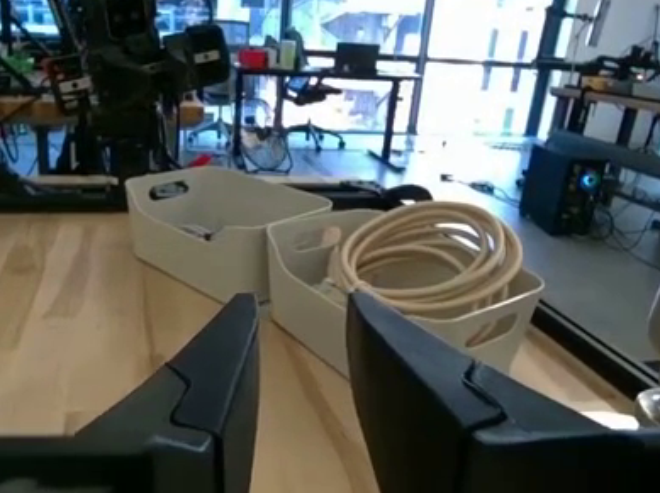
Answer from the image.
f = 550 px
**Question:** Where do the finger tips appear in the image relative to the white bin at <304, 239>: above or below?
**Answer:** below

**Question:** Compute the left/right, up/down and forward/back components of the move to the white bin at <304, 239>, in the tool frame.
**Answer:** right: 1.1 in; down: 5.1 in; forward: 14.7 in

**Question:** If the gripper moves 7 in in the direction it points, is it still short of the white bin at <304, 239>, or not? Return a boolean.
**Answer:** true

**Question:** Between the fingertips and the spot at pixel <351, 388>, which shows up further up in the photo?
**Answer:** the fingertips

